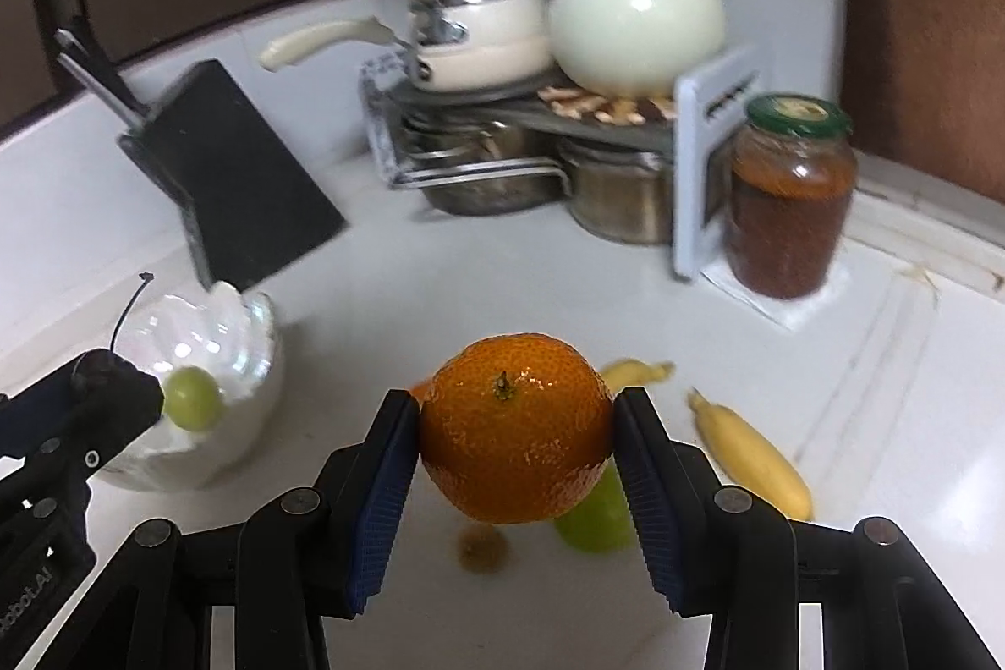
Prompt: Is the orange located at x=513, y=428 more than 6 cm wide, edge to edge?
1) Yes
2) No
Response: 2)

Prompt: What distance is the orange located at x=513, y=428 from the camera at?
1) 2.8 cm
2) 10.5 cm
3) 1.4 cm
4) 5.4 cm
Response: 2)

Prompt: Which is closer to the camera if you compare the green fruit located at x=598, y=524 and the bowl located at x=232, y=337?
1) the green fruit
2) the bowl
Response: 1)

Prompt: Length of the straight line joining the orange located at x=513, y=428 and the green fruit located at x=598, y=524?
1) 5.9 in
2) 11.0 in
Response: 1)

